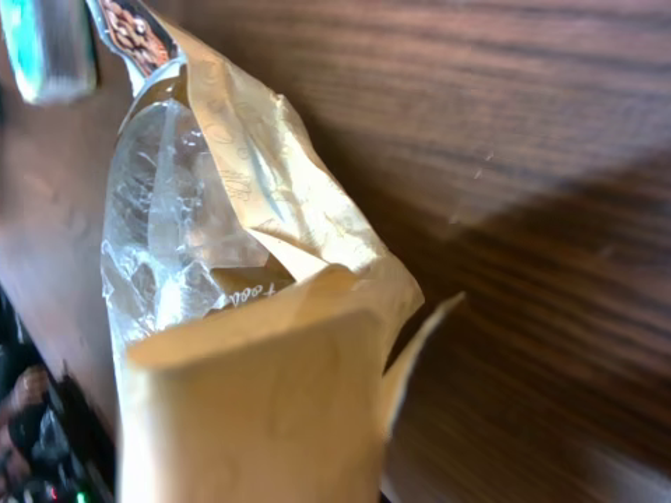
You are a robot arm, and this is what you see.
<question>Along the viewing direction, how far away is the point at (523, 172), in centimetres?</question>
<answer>The camera is 8 centimetres from the point at (523, 172).</answer>
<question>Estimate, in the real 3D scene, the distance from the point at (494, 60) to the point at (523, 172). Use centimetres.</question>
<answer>I'd say 2 centimetres.</answer>
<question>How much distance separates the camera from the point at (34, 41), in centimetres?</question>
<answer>It's roughly 18 centimetres from the lens.</answer>
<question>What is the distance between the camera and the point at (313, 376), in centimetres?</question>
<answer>Around 7 centimetres.</answer>
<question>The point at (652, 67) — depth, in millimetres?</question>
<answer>About 70 millimetres from the camera.</answer>
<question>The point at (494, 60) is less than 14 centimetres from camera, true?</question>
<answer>yes</answer>
